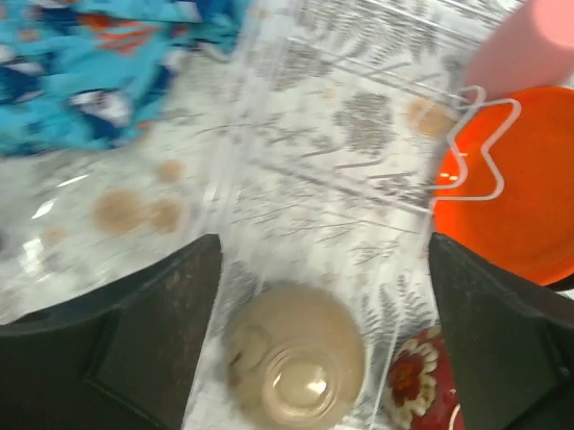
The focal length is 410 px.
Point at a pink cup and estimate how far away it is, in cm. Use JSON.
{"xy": [549, 35], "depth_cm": 26.9}
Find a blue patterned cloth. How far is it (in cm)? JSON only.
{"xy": [102, 15], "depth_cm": 31.2}
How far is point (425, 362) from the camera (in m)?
0.308
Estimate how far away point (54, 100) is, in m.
0.308
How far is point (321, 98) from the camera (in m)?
0.377
